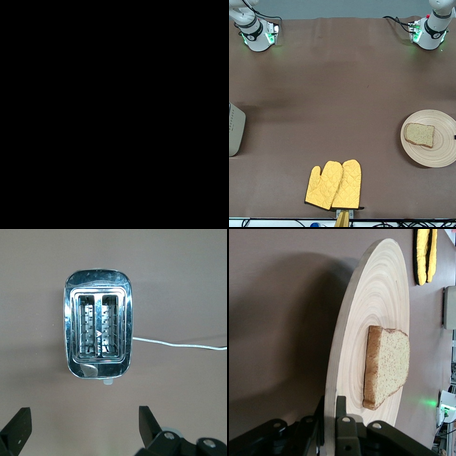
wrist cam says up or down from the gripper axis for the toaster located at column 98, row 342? Up.
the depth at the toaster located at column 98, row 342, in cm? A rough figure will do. 42 cm.
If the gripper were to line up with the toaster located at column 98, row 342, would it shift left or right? Right.
